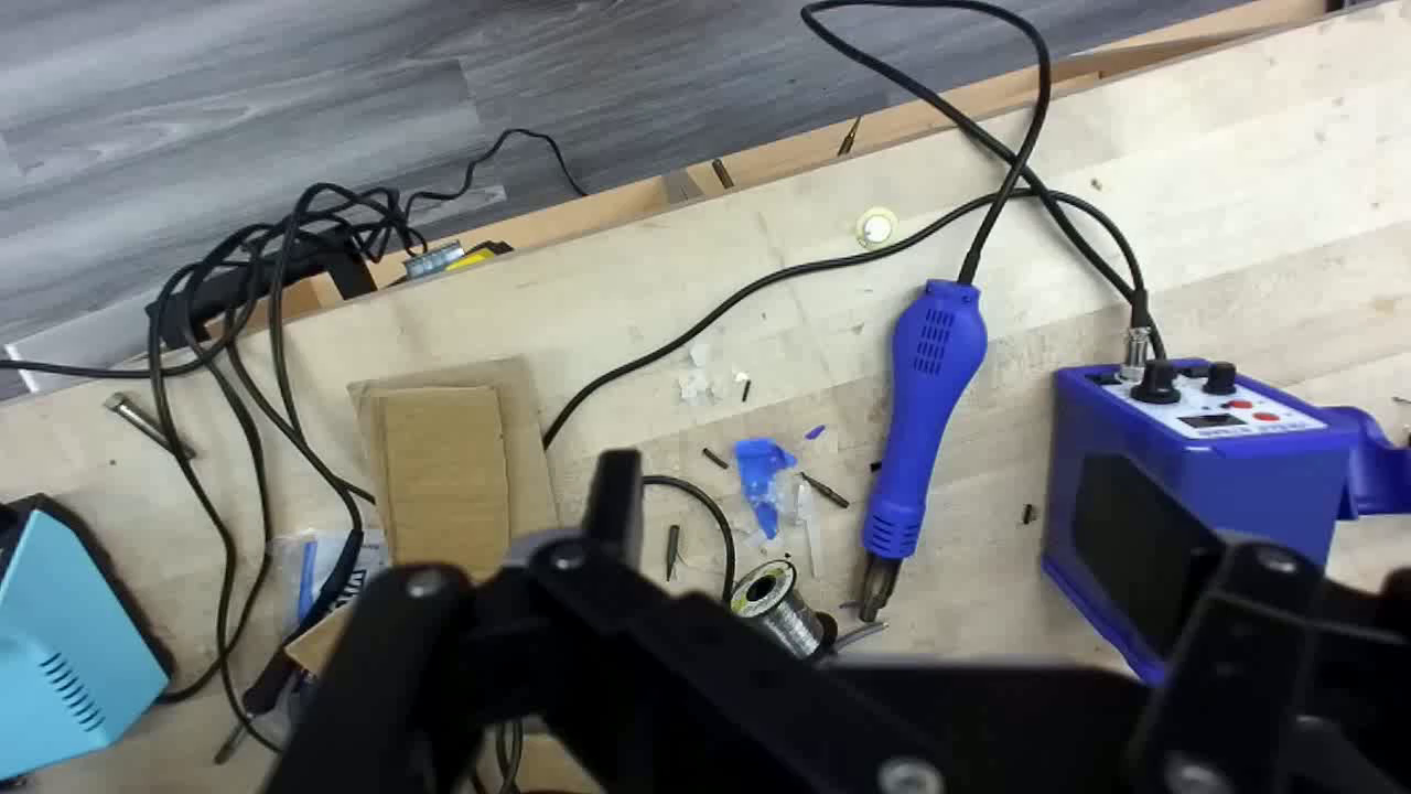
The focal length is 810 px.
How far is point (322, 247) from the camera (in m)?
0.66
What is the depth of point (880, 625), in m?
0.59
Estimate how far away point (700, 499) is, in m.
0.54
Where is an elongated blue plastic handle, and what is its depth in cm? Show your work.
Position in the image: (938, 340)
Edges: (870, 550), (959, 283)
Apparent span = sqrt((959 - 870)^2 + (550 - 283)^2) = 281 px
Physical span: about 18.2 cm
Depth = focal length * physical span / apparent span = 810 * 18.2 / 281 = 52.5 cm
